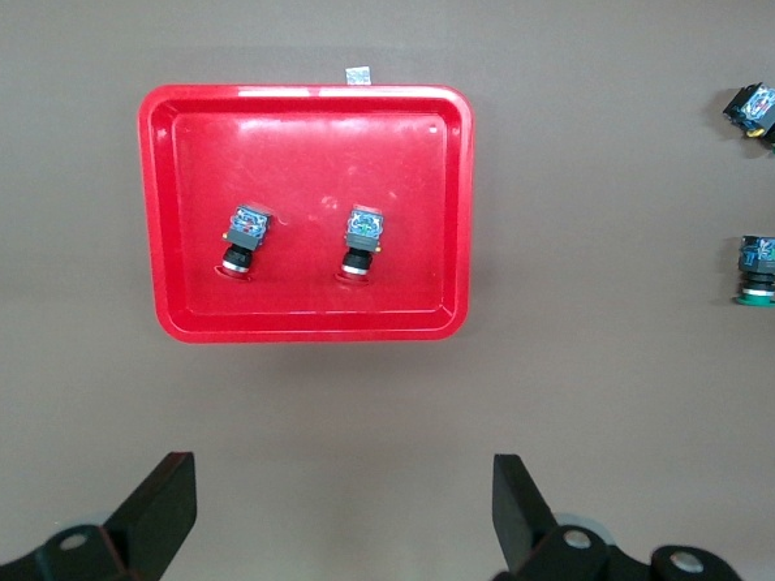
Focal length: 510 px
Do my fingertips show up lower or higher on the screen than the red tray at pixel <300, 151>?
Lower
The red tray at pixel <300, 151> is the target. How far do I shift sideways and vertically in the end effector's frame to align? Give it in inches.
Left: 2.8 in; up: 6.2 in
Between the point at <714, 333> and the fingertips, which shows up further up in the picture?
The point at <714, 333>
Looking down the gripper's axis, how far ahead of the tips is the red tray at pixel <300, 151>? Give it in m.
0.379 m
